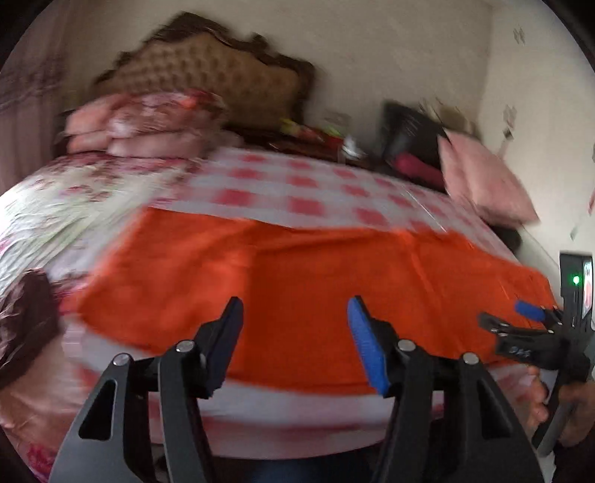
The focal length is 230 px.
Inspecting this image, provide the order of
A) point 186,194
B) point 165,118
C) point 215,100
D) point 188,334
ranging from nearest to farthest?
1. point 188,334
2. point 186,194
3. point 165,118
4. point 215,100

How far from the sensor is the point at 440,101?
1150 millimetres

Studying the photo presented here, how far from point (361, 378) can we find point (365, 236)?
0.651 feet

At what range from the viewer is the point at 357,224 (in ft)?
1.180

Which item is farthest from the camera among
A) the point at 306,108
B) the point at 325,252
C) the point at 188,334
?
the point at 306,108

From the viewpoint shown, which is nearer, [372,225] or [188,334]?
[188,334]

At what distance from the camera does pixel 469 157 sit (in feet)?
2.821

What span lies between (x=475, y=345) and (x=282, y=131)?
1.490 meters

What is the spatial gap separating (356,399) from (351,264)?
5.88 inches

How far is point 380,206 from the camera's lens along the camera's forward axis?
0.443 meters

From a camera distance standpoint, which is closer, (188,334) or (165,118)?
(188,334)

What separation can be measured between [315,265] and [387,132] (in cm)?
132.3

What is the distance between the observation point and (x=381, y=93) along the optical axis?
1300 millimetres

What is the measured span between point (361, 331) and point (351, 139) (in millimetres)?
1420

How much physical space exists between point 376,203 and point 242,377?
41.1 cm

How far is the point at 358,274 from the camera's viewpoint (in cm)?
24.9

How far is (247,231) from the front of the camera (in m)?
0.266

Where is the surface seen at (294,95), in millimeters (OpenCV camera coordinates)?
(-17, -960, 1310)

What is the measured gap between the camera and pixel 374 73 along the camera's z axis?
1.222 m

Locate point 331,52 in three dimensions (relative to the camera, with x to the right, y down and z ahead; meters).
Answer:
(0.231, -1.282, 1.170)

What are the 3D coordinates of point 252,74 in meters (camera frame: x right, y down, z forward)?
(-0.296, -1.108, 1.227)

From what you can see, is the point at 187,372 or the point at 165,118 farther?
the point at 165,118

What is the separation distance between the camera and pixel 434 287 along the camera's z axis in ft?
0.820
